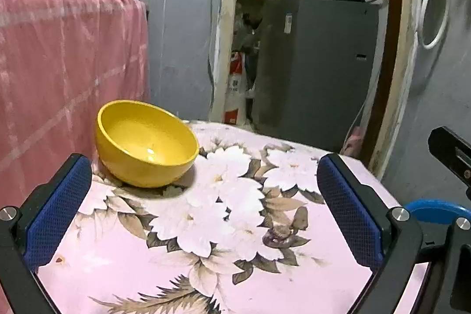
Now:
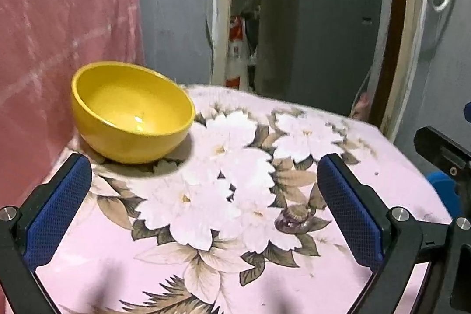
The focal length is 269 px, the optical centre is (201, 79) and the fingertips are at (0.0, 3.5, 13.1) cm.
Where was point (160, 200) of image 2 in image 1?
[169, 218]
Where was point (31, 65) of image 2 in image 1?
[65, 103]
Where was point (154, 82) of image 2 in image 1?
[163, 119]
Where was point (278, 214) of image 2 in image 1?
[266, 232]
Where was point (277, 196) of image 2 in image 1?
[265, 218]
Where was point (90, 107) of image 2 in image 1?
[113, 139]
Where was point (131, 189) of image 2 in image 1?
[145, 208]
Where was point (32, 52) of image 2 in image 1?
[66, 92]
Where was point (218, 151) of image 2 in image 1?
[217, 179]
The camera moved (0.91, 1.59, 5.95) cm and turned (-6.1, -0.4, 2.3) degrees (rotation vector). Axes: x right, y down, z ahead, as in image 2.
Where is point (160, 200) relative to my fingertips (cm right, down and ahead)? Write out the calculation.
In image 1: (169, 218)
Lens distortion: noticeable, but triangulation still works here
Without the rotation = (169, 218) rotated by (6.1, 0.4, -2.3) degrees = (177, 184)
Shift in x = 177 - 160 = 17 px
Pixels from centre = 177 - 201 = -24 px
Depth = (focal length * move right - pixels from centre * move ahead) / shift = (269 * 0.91 - (-24) * 5.95) / 17 = (244.79 - (-142.8)) / 17 = 387.59 / 17 = 22.8 cm
Right of the camera ≈ -3.8 cm
Down from the camera ≈ 11.2 cm
Offset = (right, down, depth) - fingertips = (-3.8, 11.2, 22.8) - (0.0, 3.5, 13.1) = (-3.8, 7.7, 9.7) cm
Would the fingertips close on that exact spot? no
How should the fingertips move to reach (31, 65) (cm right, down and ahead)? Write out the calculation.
In image 1: (65, 103)
Lens distortion: too large to triangulate
Depth ≈ 21.1 cm
Right of the camera ≈ -15.6 cm
Down from the camera ≈ -1.2 cm
Offset = (right, down, depth) - fingertips = (-15.6, -1.2, 21.1) - (0.0, 3.5, 13.1) = (-15.6, -4.7, 8.0) cm
Would the fingertips close on that exact spot? no
